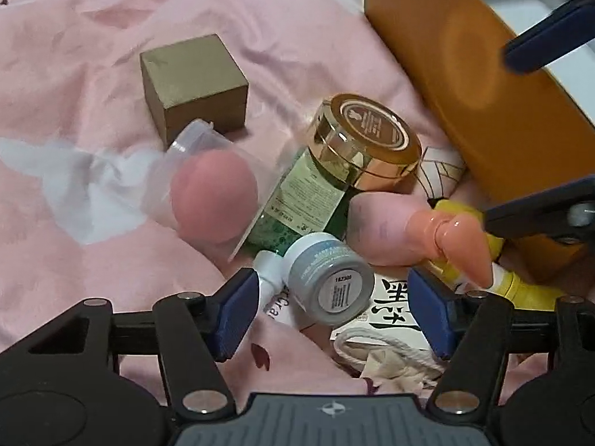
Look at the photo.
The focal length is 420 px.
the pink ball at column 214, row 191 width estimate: 4.9 cm
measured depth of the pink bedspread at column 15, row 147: 18.9 cm
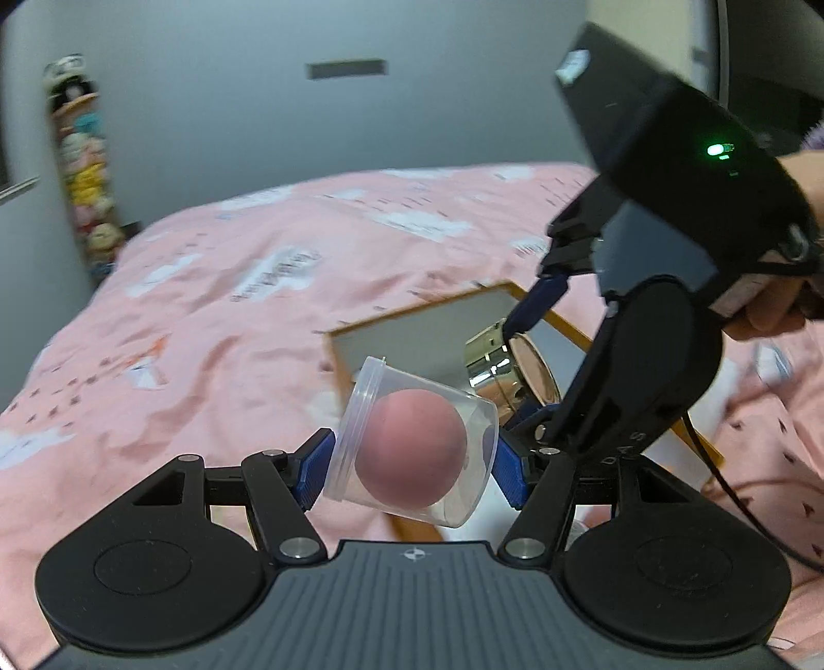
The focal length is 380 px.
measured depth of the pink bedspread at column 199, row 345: 46.3 cm
